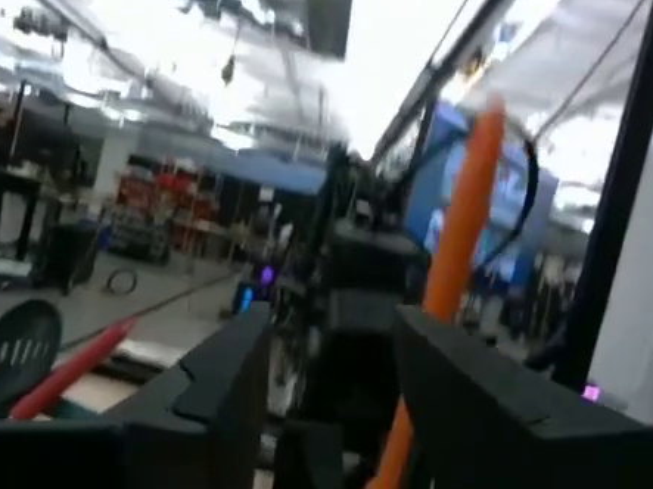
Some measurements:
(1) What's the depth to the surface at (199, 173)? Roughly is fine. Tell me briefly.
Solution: It's about 4.0 m away.
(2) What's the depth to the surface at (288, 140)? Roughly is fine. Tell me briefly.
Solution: It's about 4.1 m away.
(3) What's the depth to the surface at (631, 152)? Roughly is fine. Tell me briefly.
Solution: It's about 0.7 m away.
